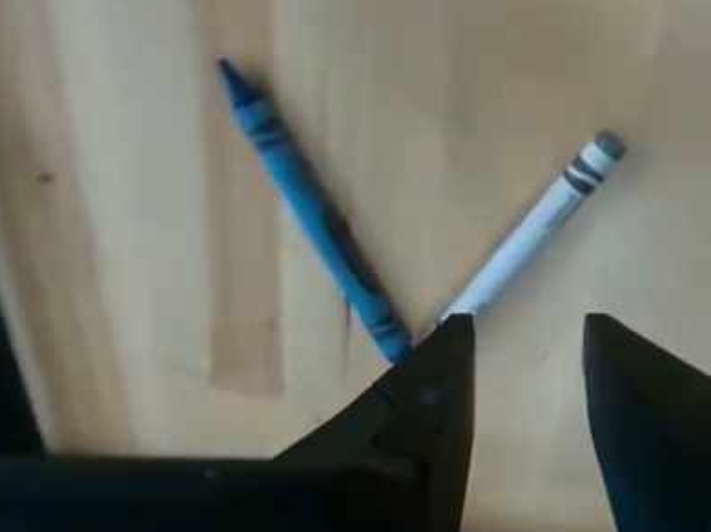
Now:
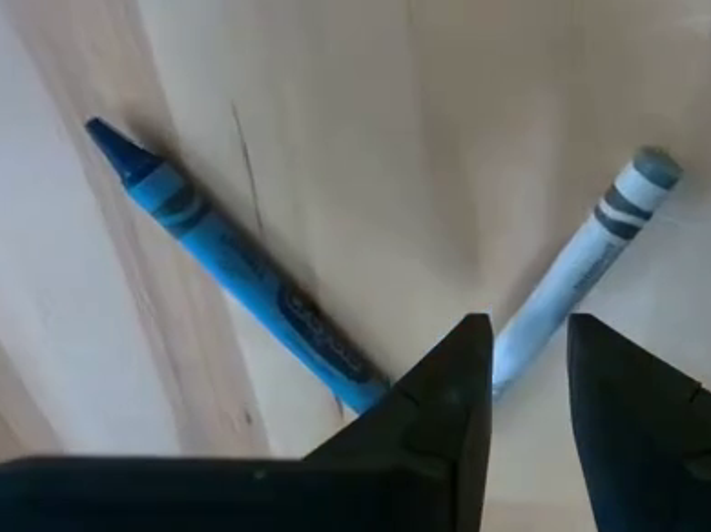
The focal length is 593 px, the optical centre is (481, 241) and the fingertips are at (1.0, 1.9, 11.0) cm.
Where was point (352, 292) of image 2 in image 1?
[377, 218]
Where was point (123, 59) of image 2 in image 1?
[251, 19]
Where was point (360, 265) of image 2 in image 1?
[387, 196]
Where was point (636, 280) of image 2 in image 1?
[591, 232]
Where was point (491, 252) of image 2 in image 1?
[484, 193]
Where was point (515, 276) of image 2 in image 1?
[502, 215]
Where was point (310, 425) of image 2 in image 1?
[321, 333]
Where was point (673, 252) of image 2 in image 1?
[617, 214]
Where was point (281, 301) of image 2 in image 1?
[324, 218]
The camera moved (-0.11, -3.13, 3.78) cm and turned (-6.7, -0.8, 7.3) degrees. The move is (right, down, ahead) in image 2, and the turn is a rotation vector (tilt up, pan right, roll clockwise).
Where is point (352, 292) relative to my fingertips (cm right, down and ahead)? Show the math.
In image 1: (377, 218)
Lens distortion: small
With the camera's turn undone = (377, 218) rotated by (6.7, 0.8, -7.3) degrees = (378, 161)
Shift in y = 161 − 292 = -131 px
Pixels from centre = 161 − 241 = -80 px
Depth = (focal length × move down − pixels from centre × move ahead) ÷ shift = (593 × (-3.13) − (-80) × 3.78) ÷ (-131) = (-1856.09 − (-302.4)) ÷ (-131) = -1553.69 ÷ (-131) = 11.9 cm
Right of the camera = (x − centre x) × depth ÷ focal length = (352 − 481) × 11.9 ÷ 593 = -2.6 cm
Down from the camera = (y − centre y) × depth ÷ focal length = (292 − 241) × 11.9 ÷ 593 = 1.0 cm
From the fingertips = (right, down, depth) − fingertips = (-2.6, 1.0, 11.9) − (1.0, 1.9, 11.0) = (-3.6, -0.9, 0.9) cm
If I closed now, would that point be between the fingertips? maybe
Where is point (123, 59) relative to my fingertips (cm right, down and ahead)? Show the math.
In image 1: (251, 19)
Lens distortion: small
With the camera's turn undone = (251, 19) rotated by (6.7, 0.8, -7.3) degrees = (217, -30)
Shift in x = 217 − 123 = 94 px
Pixels from centre = 217 − 481 = -264 px
Depth = (focal length × move right − pixels from centre × move ahead) ÷ shift = (593 × (-0.11) − (-264) × 3.78) ÷ 94 = (-65.23 − (-997.92)) ÷ 94 = 932.69 ÷ 94 = 9.9 cm
Right of the camera = (x − centre x) × depth ÷ focal length = (123 − 481) × 9.9 ÷ 593 = -6.0 cm
Down from the camera = (y − centre y) × depth ÷ focal length = (59 − 241) × 9.9 ÷ 593 = -3.0 cm
From the fingertips = (right, down, depth) − fingertips = (-6.0, -3.0, 9.9) − (1.0, 1.9, 11.0) = (-7.0, -4.9, -1.1) cm
If I closed now, would that point be between the fingertips? no
